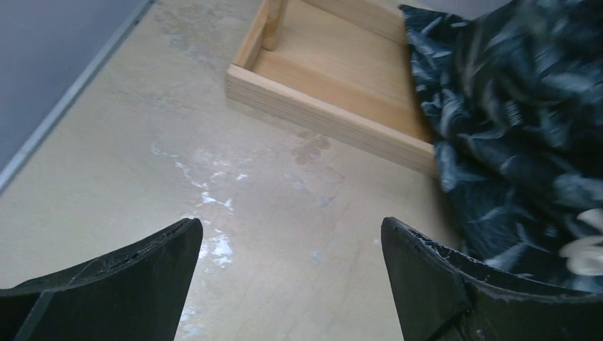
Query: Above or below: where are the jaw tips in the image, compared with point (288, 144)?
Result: Below
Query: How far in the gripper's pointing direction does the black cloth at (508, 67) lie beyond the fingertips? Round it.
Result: 22 centimetres
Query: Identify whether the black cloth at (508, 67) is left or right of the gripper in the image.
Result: Right
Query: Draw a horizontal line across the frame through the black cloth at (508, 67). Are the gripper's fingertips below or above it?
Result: Below
